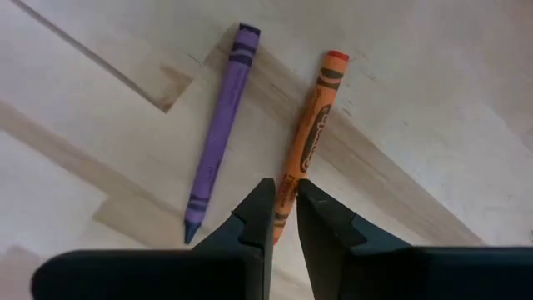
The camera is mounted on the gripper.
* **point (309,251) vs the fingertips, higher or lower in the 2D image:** Lower.
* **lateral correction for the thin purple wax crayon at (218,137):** Left.
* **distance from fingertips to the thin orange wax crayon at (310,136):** 2.5 centimeters.
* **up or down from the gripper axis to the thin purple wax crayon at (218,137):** Up.
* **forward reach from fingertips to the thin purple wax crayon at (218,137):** 0.6 centimeters.
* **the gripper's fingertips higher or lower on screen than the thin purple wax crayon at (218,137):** Lower.
